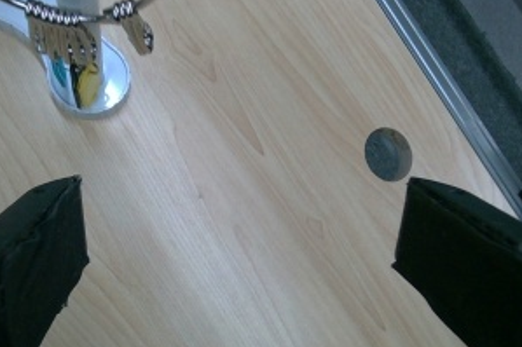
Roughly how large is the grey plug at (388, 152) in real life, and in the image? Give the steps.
Actual size ≈ 4.9 cm
Endpoints: (388, 128), (388, 180)
Size in the image = 180 - 128 = 52 px
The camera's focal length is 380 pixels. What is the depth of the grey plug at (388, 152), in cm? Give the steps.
Distance from the camera = focal length * actual size / size in the image = 380 * 4.9 / 52 = 35.8 cm
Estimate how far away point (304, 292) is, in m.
0.298
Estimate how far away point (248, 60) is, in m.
0.320
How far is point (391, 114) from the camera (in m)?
0.347
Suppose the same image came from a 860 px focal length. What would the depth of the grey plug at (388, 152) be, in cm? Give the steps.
Distance from the camera = focal length * actual size / size in the image = 860 * 4.9 / 52 = 81.0 cm
